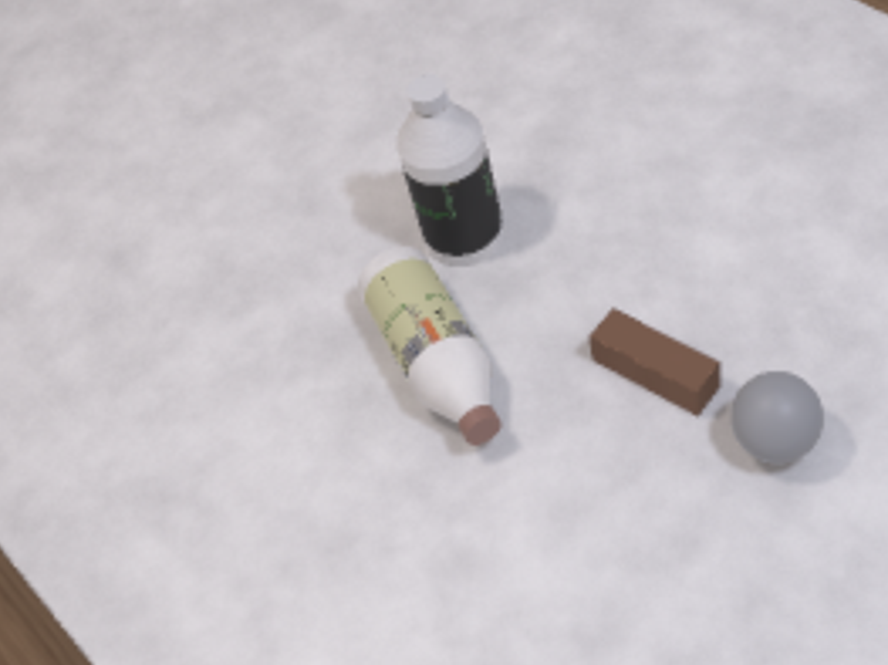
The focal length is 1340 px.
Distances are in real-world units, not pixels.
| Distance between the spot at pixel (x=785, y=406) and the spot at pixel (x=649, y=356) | 121 millimeters |
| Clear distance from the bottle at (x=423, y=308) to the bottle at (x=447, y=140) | 20 millimeters |
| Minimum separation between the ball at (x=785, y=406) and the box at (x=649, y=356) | 27 millimeters |
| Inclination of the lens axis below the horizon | 52 deg |
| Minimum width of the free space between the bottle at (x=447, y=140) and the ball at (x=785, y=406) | 263 millimeters |
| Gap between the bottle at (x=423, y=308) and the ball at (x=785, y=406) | 169 millimeters |
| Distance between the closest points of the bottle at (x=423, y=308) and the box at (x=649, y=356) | 78 millimeters |
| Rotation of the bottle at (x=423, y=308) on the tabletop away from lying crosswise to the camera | 66 deg |
